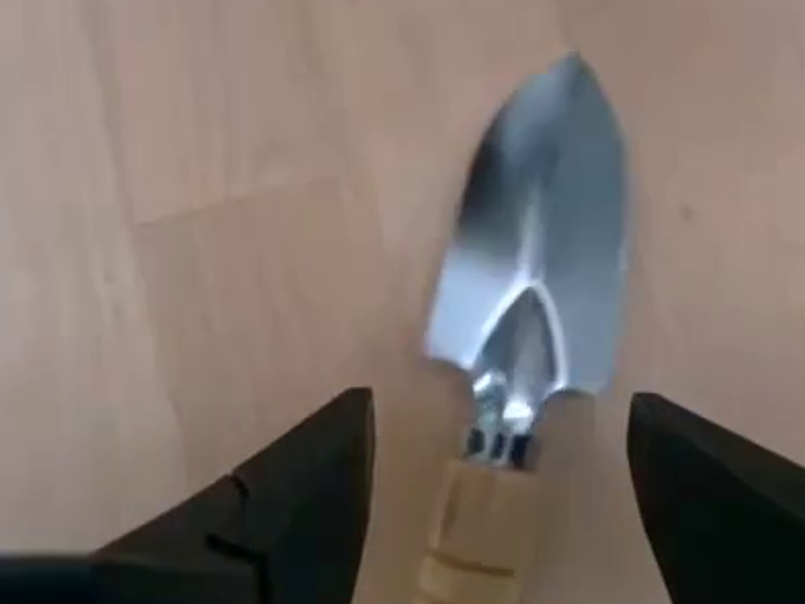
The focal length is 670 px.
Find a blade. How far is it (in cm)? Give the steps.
Location: (523, 330)
Edges: (501, 428), (586, 65)
Span in pixels = sqrt((586 - 501)^2 + (428 - 65)^2) = 373 px
True span: about 7.3 cm
Distance = focal length * true span / span in pixels = 670 * 7.3 / 373 = 13.1 cm
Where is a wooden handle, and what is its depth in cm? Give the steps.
Location: (486, 504)
Edges: (423, 566), (519, 588)
Span in pixels = sqrt((519 - 423)^2 + (588 - 566)^2) = 98 px
True span: about 1.8 cm
Distance = focal length * true span / span in pixels = 670 * 1.8 / 98 = 12.3 cm
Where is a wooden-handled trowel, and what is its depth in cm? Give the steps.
Location: (533, 277)
Edges: (448, 361), (604, 383)
Span in pixels = sqrt((604 - 448)^2 + (383 - 361)^2) = 158 px
True span: about 3.0 cm
Distance = focal length * true span / span in pixels = 670 * 3.0 / 158 = 12.7 cm
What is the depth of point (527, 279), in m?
0.123
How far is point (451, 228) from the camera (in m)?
0.130
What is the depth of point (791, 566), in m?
0.064
